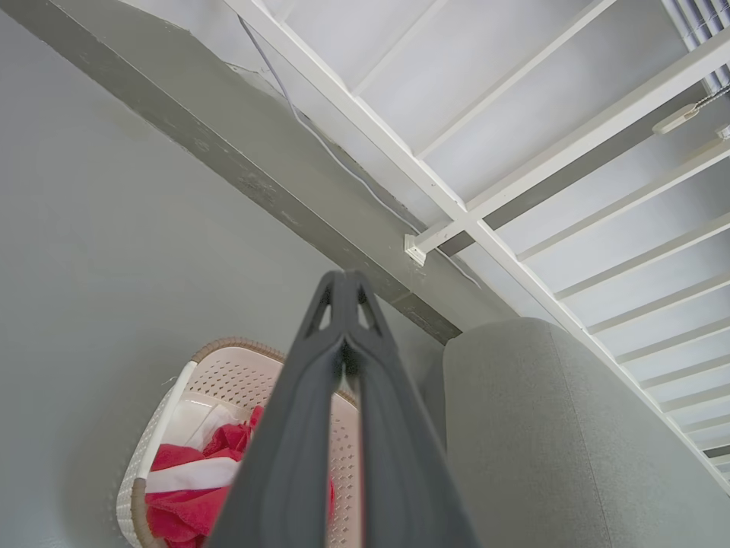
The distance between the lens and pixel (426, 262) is 1.037m.
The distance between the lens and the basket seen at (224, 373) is 0.463m.
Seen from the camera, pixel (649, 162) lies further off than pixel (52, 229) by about 0.514m.
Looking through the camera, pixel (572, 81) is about 0.909m away.
